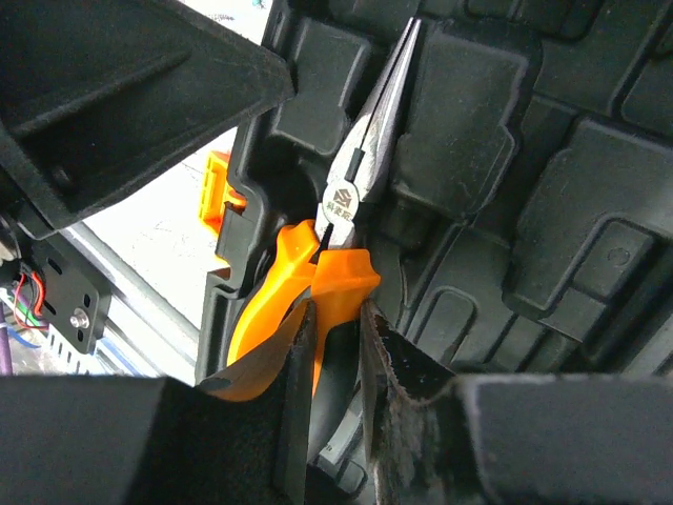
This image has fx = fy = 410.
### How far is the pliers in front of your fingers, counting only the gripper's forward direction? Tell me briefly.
Approximately 0.2 in.

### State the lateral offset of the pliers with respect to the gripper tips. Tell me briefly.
0.2 in left, roughly.

